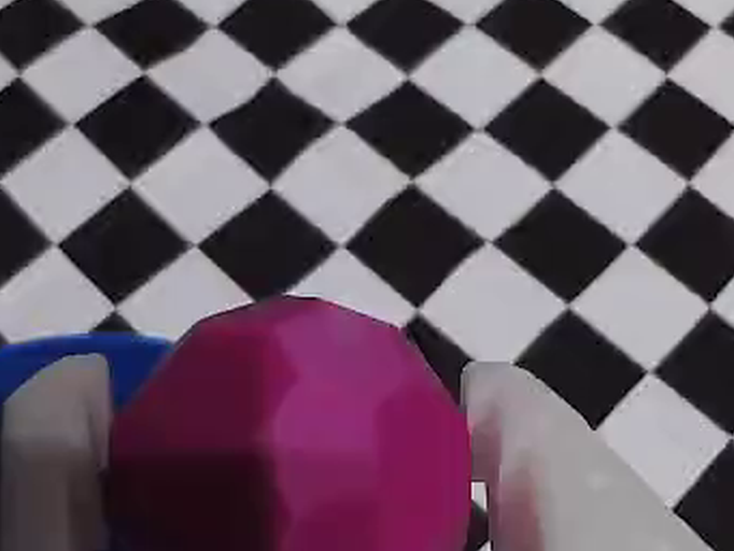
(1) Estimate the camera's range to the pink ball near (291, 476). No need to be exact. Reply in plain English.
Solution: It's about 110mm away.
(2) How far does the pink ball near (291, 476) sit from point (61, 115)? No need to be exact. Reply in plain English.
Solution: About 160mm, straight-line.
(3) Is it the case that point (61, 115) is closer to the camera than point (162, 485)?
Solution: nope
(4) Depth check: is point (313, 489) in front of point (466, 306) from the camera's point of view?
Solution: yep
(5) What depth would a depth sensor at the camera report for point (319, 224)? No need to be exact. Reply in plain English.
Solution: Close to 233mm.
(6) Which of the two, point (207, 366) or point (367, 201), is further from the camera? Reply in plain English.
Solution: Point (367, 201), I'd say.
